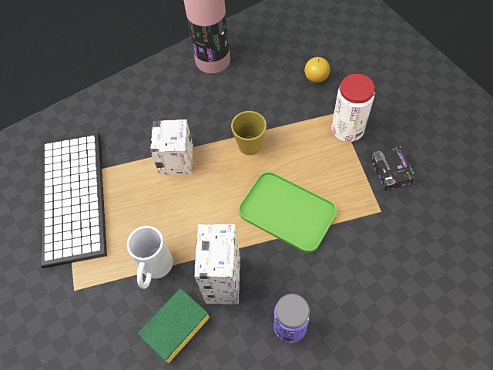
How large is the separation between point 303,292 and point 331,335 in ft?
0.31

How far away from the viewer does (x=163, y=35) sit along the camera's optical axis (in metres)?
2.44

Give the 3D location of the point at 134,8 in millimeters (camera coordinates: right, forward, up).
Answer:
(-565, 2535, 890)

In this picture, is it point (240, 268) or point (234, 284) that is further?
point (240, 268)

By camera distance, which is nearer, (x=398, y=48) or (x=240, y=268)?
(x=240, y=268)

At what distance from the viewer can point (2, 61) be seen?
240.2 cm

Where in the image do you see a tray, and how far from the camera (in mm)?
(288, 211), 1049 mm

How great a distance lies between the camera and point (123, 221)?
105.7 cm

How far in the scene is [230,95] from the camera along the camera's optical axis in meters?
1.21

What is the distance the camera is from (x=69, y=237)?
102.7 cm

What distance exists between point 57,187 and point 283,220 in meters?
0.49

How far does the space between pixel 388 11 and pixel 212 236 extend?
829 mm

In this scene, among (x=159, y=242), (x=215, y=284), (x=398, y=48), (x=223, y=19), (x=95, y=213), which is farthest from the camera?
(x=398, y=48)

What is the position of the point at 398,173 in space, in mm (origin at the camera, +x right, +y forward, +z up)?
(319, 1056, 25)

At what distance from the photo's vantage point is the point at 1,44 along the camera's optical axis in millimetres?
2455

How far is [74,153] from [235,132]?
0.37 meters

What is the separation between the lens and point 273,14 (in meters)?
1.33

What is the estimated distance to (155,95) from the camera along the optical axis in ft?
3.99
